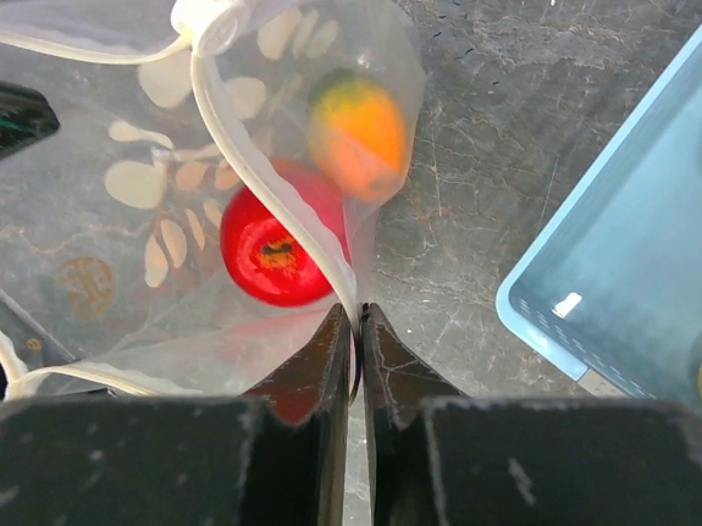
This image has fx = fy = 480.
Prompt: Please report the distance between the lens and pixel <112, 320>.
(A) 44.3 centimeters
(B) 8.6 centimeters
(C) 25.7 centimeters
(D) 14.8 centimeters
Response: (A)

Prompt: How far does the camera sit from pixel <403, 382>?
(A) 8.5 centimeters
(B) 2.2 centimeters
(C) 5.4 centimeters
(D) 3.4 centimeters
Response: (A)

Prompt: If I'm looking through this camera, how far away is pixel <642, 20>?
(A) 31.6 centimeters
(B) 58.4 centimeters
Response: (A)

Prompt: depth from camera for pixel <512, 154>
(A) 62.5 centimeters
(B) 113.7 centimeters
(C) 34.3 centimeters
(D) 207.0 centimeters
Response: (C)

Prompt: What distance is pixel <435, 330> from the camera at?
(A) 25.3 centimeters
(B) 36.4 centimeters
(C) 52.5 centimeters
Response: (B)

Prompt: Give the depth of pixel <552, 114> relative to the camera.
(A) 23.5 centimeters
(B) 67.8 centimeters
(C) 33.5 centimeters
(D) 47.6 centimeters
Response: (C)

